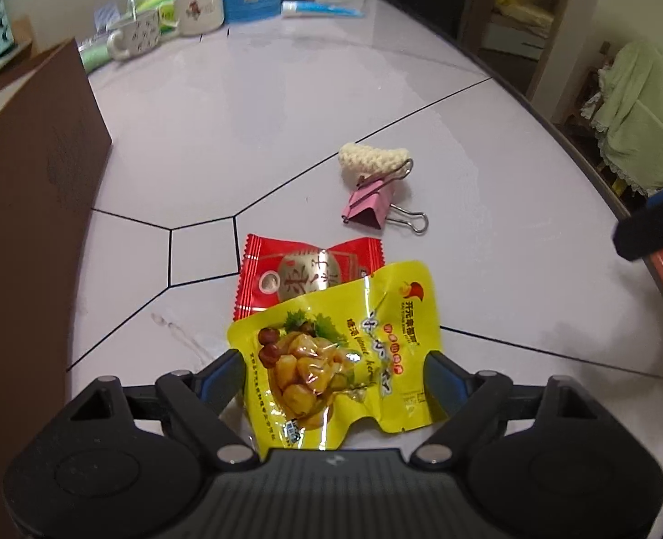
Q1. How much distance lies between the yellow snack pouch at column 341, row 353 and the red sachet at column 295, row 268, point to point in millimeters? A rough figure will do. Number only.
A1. 54

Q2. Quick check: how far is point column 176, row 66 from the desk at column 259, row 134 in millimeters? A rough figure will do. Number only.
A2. 230

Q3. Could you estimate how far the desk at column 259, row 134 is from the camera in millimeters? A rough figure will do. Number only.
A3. 263

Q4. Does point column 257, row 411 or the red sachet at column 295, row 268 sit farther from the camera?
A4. red sachet at column 295, row 268

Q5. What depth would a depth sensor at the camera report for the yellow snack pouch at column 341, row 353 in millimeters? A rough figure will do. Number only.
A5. 146

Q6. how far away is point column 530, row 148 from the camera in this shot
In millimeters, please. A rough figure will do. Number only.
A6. 283

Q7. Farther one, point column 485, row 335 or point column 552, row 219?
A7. point column 552, row 219

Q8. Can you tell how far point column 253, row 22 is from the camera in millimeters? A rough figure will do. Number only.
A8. 451

